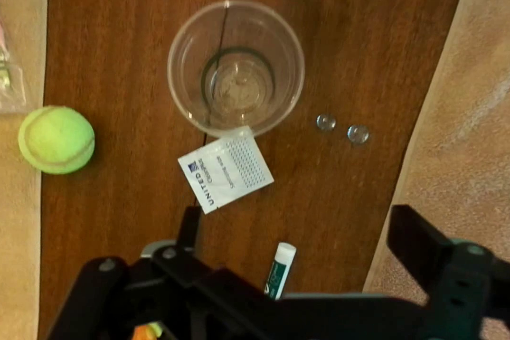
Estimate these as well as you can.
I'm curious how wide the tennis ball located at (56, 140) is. 0.070 m
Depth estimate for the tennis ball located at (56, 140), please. 0.315 m
